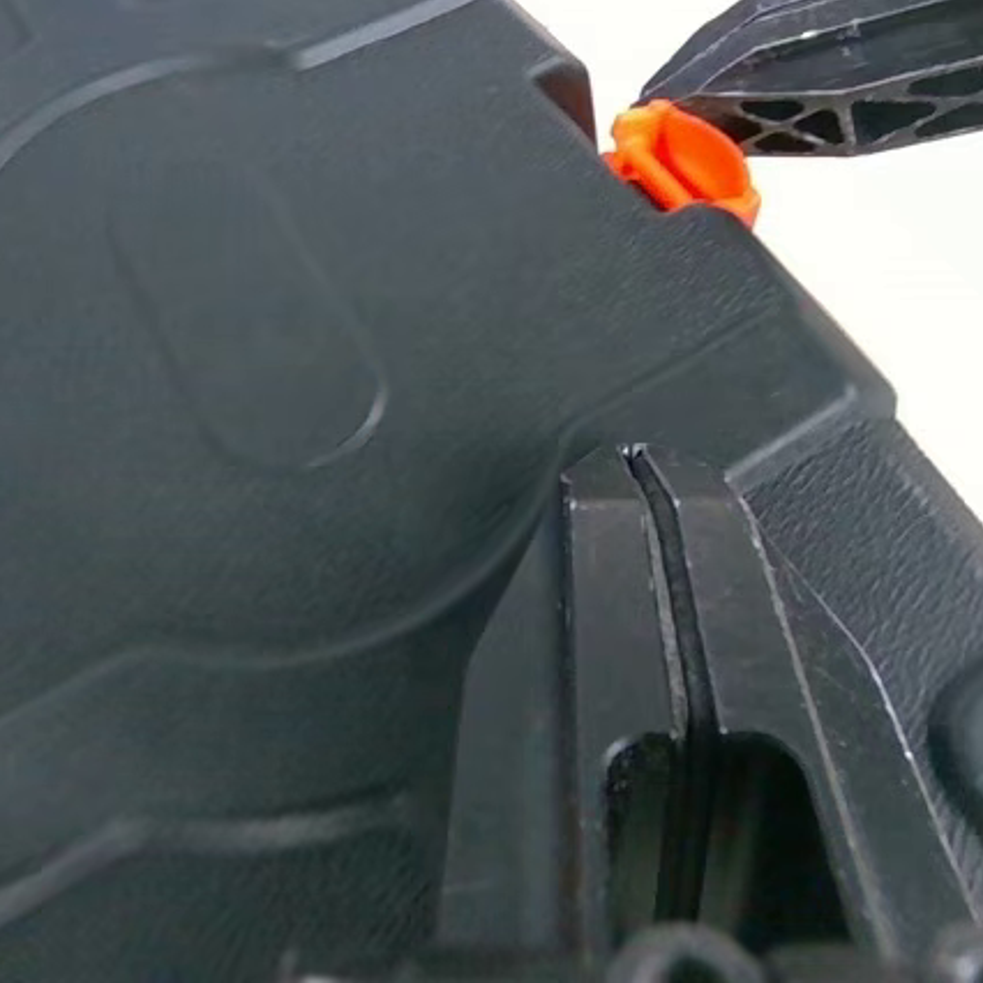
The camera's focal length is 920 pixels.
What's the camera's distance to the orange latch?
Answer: 13.9 centimetres
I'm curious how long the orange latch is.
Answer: 2.7 centimetres
